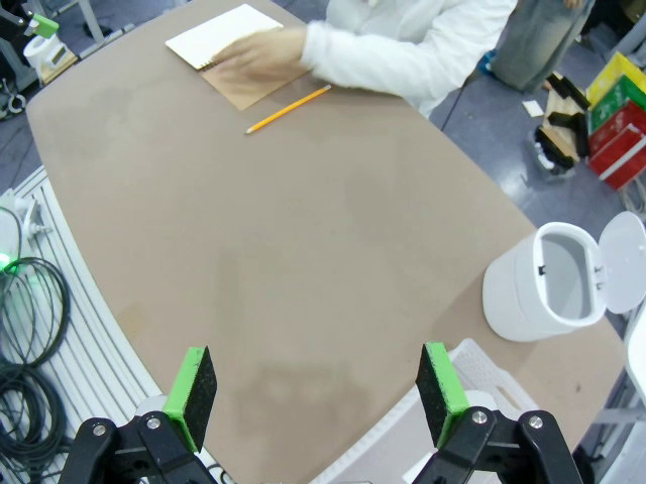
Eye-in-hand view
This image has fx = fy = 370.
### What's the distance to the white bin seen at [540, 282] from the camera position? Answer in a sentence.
That's 37.4cm.

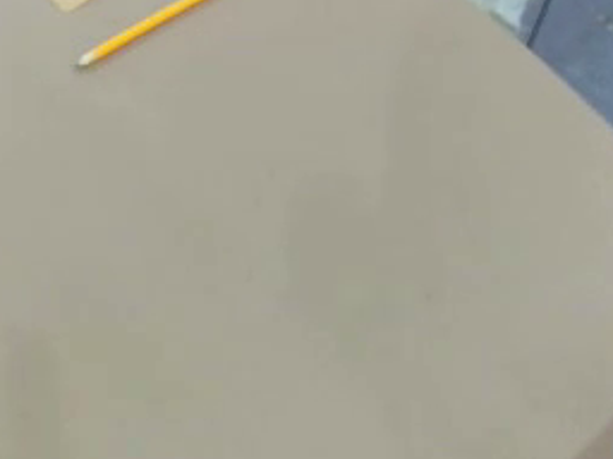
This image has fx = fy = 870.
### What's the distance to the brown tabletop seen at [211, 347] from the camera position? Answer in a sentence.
That's 49.7cm.

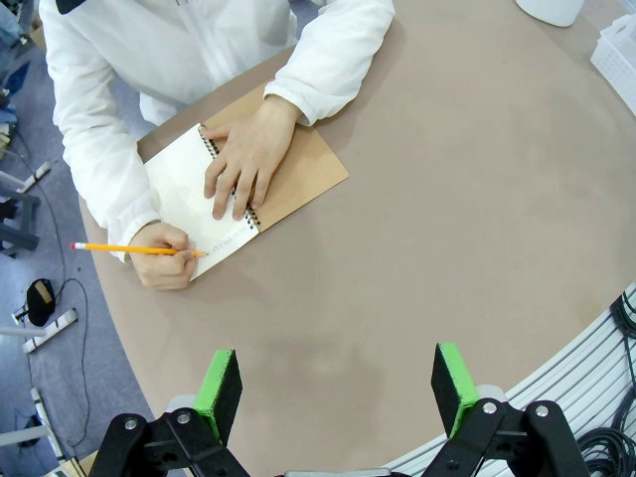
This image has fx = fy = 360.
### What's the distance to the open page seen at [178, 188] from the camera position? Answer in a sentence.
That's 50.0cm.

